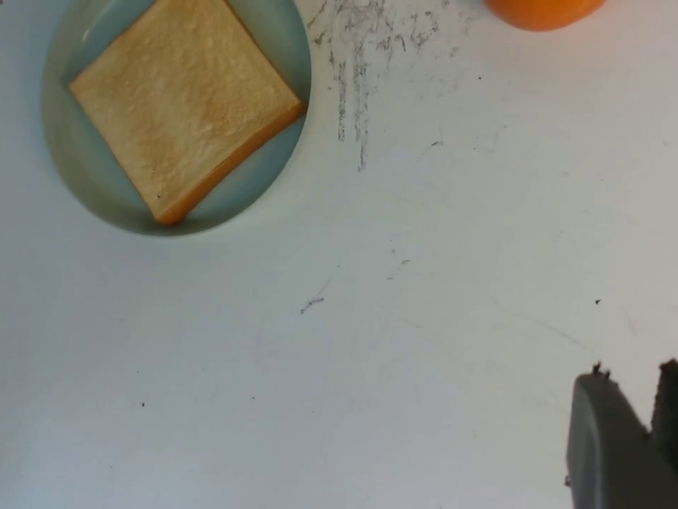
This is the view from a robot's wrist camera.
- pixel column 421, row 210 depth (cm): 37.5
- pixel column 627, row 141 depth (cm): 34.2
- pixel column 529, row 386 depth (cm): 35.0
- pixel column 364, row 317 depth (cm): 38.1
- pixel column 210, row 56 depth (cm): 39.6
